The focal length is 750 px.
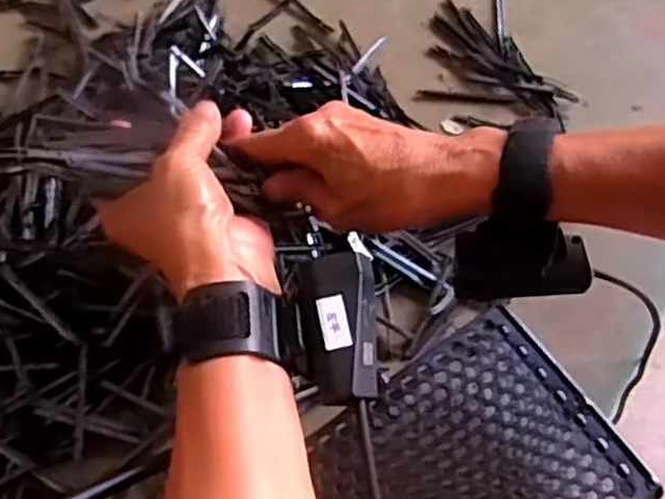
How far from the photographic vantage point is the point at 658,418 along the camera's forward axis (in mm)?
1046

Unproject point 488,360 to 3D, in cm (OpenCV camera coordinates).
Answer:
(9.6, 6.8, 44.9)

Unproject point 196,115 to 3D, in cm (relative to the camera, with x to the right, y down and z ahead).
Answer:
(-7.2, -7.3, 41.9)

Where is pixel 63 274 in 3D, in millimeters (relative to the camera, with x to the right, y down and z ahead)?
(-182, 17, 546)

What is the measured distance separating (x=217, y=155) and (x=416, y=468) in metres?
0.209

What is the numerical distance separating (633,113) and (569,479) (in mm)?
335

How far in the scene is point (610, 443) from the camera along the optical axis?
40.4 cm

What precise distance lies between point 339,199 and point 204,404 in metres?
0.120

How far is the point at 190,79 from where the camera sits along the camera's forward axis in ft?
1.911

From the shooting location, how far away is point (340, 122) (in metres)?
0.382

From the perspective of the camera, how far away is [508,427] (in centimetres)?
42.6

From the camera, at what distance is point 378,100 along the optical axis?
0.621 metres

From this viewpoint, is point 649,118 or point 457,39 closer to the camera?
point 649,118

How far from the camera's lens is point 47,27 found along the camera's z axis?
72.5cm

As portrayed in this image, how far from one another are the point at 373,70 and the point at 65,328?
0.327 metres

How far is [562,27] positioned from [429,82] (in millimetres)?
134

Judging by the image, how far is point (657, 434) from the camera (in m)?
1.045

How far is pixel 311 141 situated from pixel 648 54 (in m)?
0.390

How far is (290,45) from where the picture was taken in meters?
0.689
